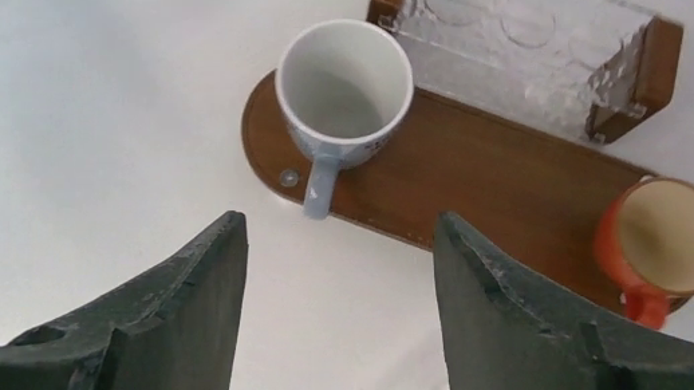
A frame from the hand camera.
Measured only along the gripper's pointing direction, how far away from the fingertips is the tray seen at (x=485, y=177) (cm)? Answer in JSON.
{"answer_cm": 14}
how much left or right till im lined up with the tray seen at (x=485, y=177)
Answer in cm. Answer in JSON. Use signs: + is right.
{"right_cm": 9}
